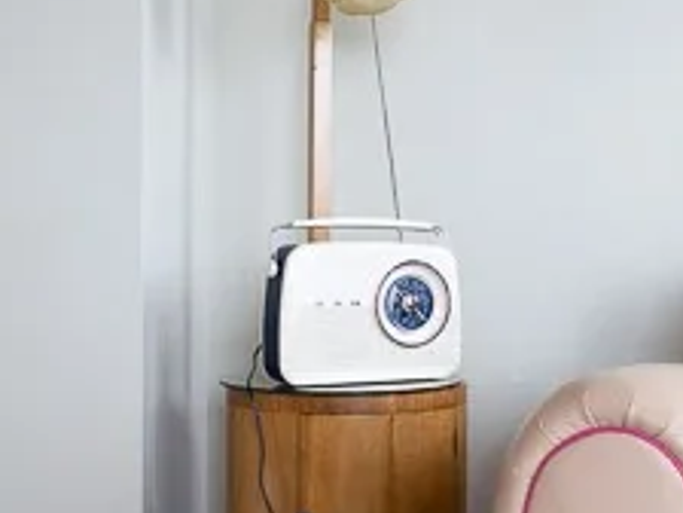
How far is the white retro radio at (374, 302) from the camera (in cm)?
216.4
